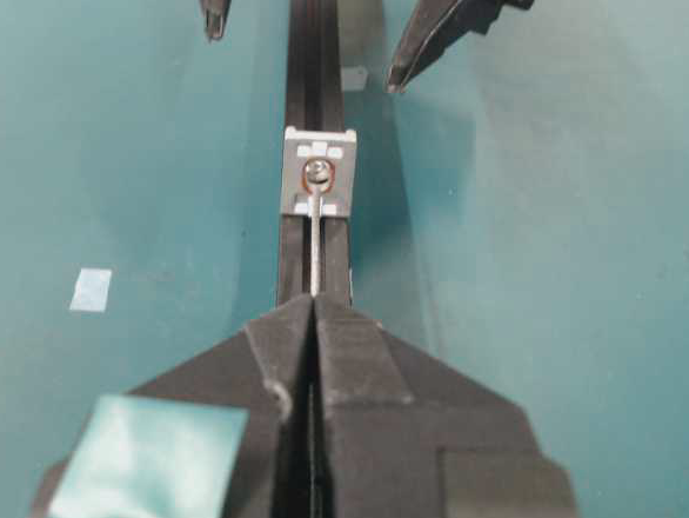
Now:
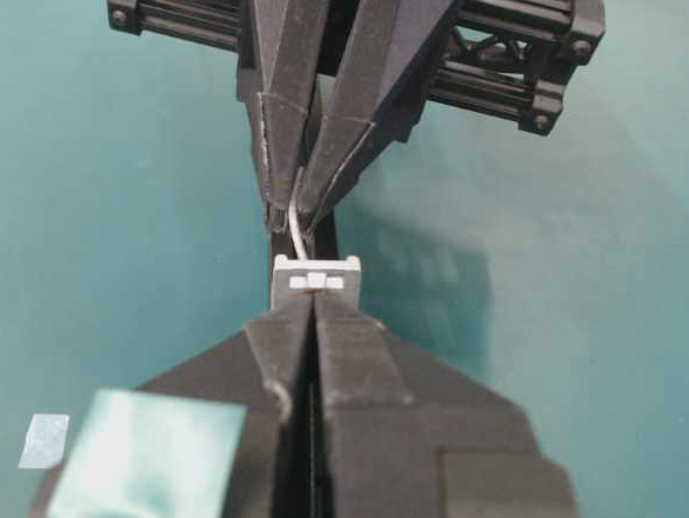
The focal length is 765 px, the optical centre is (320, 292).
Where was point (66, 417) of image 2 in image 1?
[108, 272]
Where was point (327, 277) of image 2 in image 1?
[328, 146]
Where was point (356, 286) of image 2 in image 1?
[353, 155]
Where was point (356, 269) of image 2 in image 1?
[353, 140]
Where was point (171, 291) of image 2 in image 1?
[199, 176]
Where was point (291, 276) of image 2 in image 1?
[298, 145]
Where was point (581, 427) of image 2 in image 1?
[548, 301]
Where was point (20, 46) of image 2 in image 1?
out of view
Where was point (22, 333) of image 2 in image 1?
[72, 205]
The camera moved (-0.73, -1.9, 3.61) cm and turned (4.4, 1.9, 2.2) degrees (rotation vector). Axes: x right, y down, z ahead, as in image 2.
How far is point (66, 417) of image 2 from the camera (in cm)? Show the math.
Match in image 1: (108, 272)
Lens distortion: small
Corrected for the turn = (108, 272) rotated by (-4.4, -1.9, -2.2) degrees = (81, 340)
Parallax in y = 340 - 417 = -77 px
Pixels from centre = 340 - 292 = 48 px
Depth = (focal length × move down - pixels from centre × move ahead) / parallax = (765 × (-1.9) - 48 × 3.61) / (-77) = (-1453.5 - 173.28) / (-77) = -1626.78 / (-77) = 21.1 cm
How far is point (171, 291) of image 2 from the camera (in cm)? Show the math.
Match in image 1: (199, 176)
Lens distortion: small
Corrected for the turn = (199, 176) rotated by (-4.4, -1.9, -2.2) degrees = (171, 240)
Parallax in y = 240 - 291 = -51 px
Pixels from centre = 240 - 292 = -52 px
Depth = (focal length × move down - pixels from centre × move ahead) / parallax = (765 × (-1.9) - (-52) × 3.61) / (-51) = (-1453.5 - (-187.72)) / (-51) = -1265.78 / (-51) = 24.8 cm
